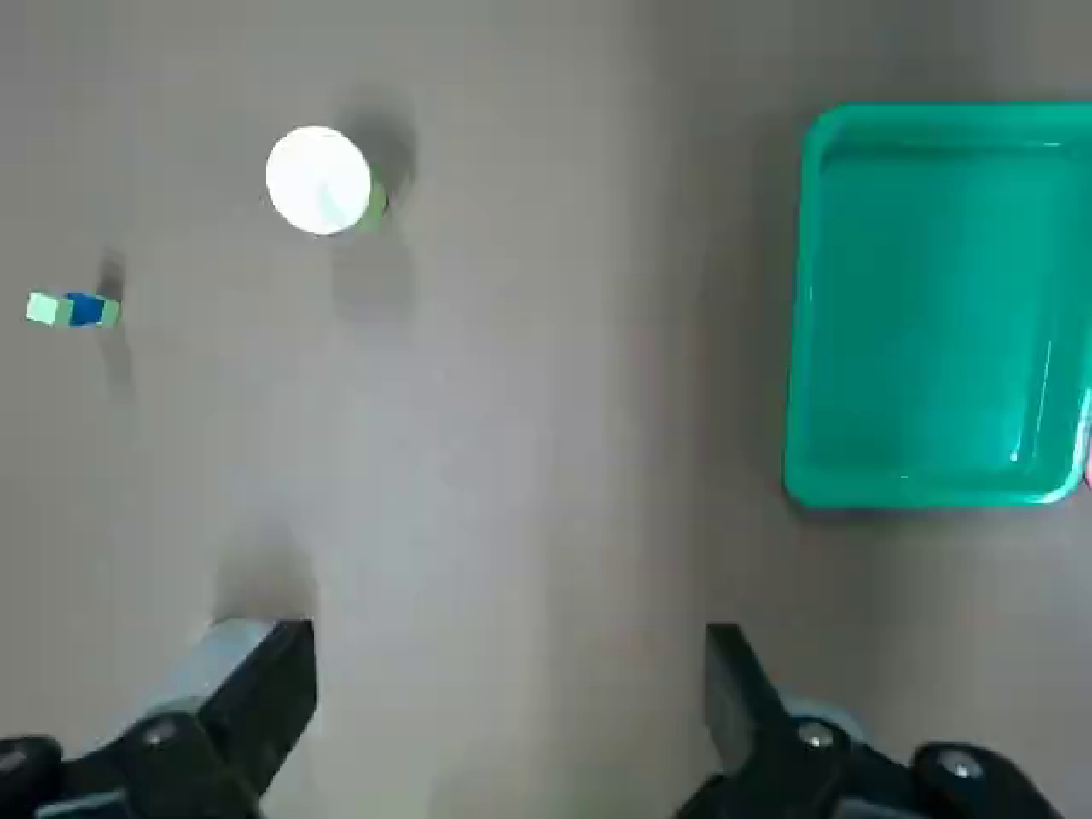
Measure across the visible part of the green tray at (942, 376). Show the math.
Real span ≈ 33.4 cm
Edge pixels: (938, 106), (938, 505)
Span in pixels = 505 − 106 = 399 px
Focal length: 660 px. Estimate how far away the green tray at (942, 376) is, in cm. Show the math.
Depth = focal length × real span ÷ span in pixels = 660 × 33.4 ÷ 399 = 55.2 cm
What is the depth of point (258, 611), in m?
0.633
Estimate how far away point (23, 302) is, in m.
0.578
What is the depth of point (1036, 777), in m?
0.662
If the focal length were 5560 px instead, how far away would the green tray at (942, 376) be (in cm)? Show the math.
Depth = focal length × real span ÷ span in pixels = 5560 × 33.4 ÷ 399 = 465.4 cm
